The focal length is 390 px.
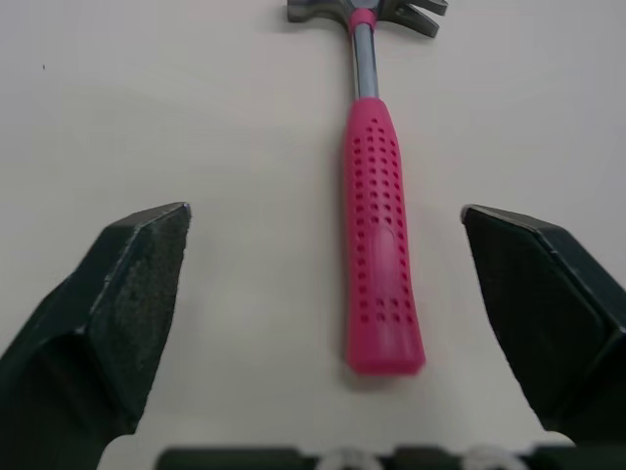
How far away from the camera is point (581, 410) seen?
6.1cm

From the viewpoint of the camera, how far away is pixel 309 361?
0.113 meters

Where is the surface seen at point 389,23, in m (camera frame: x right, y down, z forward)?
(0.037, -0.101, 0.184)

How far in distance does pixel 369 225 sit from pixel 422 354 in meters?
0.042

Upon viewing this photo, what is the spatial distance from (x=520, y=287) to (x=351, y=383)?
57 mm

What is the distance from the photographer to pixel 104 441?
6.3 cm

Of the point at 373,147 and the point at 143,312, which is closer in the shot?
the point at 143,312

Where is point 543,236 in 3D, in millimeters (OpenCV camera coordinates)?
(41, 1, 68)

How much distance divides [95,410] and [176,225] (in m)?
0.041

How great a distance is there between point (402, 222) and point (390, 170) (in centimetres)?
2.0

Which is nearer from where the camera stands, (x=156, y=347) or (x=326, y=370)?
(x=156, y=347)

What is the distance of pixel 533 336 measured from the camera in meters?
0.069

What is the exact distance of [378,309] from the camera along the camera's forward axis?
4.41 inches

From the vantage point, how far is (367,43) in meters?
0.168

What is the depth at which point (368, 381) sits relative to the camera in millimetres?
110

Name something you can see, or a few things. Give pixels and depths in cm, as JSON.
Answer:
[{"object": "hammer", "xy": [377, 235], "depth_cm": 12.2}]

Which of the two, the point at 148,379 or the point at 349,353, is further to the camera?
the point at 349,353

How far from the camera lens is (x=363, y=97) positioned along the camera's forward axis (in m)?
0.155
